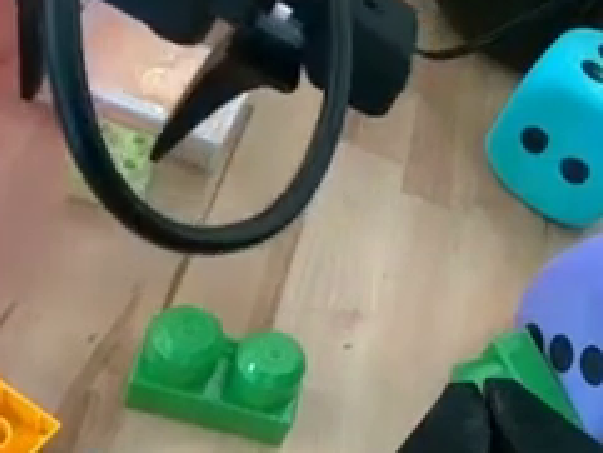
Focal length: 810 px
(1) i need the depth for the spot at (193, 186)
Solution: 15.6 in
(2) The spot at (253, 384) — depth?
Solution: 11.8 in
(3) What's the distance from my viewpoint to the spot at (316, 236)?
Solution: 15.7 in
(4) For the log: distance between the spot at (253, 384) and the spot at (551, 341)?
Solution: 5.4 in
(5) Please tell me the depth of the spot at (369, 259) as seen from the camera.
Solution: 15.7 in
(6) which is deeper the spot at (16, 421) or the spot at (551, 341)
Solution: the spot at (551, 341)
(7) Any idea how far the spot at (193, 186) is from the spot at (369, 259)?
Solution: 3.6 in
